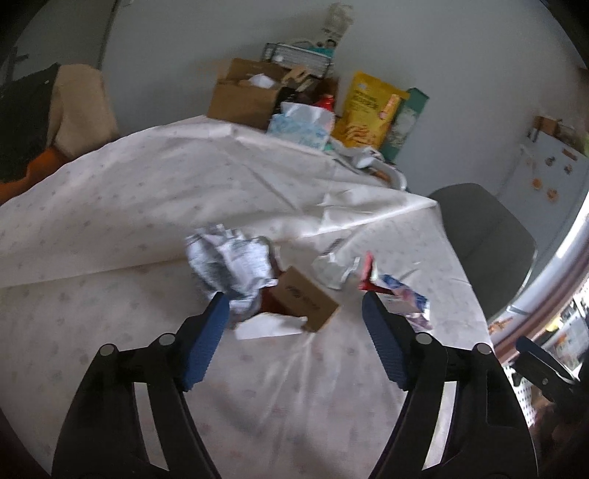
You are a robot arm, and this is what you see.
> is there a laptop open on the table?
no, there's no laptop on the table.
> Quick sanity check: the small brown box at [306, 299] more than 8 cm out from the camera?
yes
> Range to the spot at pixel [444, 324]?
around 21.9 cm
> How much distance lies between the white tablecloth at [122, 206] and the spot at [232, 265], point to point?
around 17.1 cm
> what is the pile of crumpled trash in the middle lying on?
a table with a white cover
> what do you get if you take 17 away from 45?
28
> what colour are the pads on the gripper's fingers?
the pads are a dark greyish blue.
